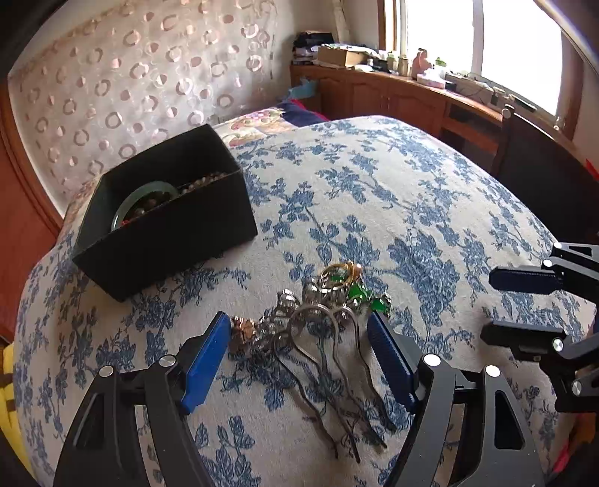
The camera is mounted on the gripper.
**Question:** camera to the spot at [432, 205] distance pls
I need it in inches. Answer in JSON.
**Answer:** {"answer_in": 7.1}

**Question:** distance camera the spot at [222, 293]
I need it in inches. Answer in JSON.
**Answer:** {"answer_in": 5.5}

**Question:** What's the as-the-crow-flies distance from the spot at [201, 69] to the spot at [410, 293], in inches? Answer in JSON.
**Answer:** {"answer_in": 82.8}

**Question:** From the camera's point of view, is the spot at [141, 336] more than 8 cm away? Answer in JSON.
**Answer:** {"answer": true}

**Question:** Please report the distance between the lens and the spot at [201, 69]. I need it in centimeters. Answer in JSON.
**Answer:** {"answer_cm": 128.5}

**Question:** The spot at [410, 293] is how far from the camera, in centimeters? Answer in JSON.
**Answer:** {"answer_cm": 13.2}

